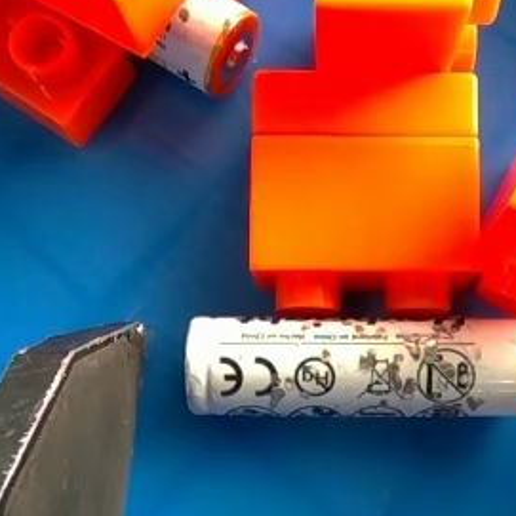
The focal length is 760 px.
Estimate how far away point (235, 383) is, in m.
0.100
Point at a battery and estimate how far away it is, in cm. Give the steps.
Position in the image: (364, 368)
Edges: (361, 415), (362, 320)
Span in the image = √((362 - 361)² + (415 - 320)²) = 95 px
Physical span ≈ 1.3 cm
Distance from the camera = focal length · physical span / span in the image = 760 · 1.3 / 95 = 10.4 cm
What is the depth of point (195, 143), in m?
0.120
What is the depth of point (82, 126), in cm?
11.5
